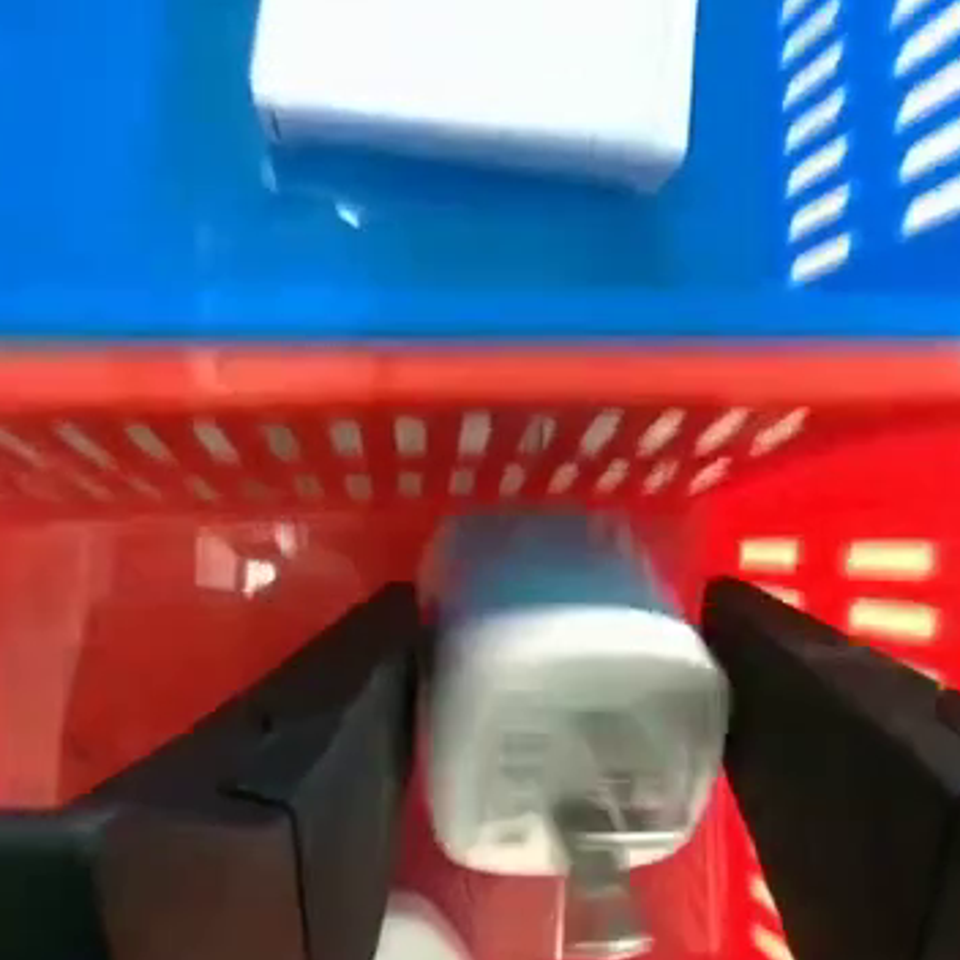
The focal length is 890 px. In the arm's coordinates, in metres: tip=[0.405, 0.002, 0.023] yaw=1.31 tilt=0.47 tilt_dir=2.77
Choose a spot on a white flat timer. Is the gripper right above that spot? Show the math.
White flat timer: pixel (475, 88)
Going straight down, the gripper lands at: (581, 624)
Error right in the picture ≈ -0.014 m
Error up in the picture ≈ 0.074 m
Picture right, in the arm's axes = (cos(yaw), sin(yaw)) = (cos(1.31), sin(1.31)) = (0.258, 0.966)
Picture up, in the arm's axes = (-sin(yaw), cos(yaw)) = (-0.966, 0.258)
Move = error right * picture right + error up * picture up = -0.014 * (0.258, 0.966) + 0.074 * (-0.966, 0.258) = (-0.075, 0.006) m
Target = tip + move = (0.405, 0.002) + (-0.075, 0.006) = (0.330, 0.008) m
Length of the move = sqrt((-0.075)^2 + 0.006^2) = 0.075 m
Lined up (within 0.02 m)? 0.075 >= 0.02, so no
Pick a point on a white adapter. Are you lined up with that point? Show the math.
White adapter: pixel (568, 713)
Going straight down, the gripper lands at: (581, 624)
Error right in the picture ≈ -0.005 m
Error up in the picture ≈ -0.008 m
Picture right, in the arm's axes = (cos(yaw), sin(yaw)) = (cos(1.31), sin(1.31)) = (0.258, 0.966)
Picture up, in the arm's axes = (-sin(yaw), cos(yaw)) = (-0.966, 0.258)
Move = error right * picture right + error up * picture up = -0.005 * (0.258, 0.966) + (-0.008) * (-0.966, 0.258) = (0.006, -0.007) m
Target = tip + move = (0.405, 0.002) + (0.006, -0.007) = (0.411, -0.005) m
Length of the move = sqrt(0.006^2 + (-0.007)^2) = 0.009 m
Lined up (within 0.02 m)? 0.009 < 0.02, so yes
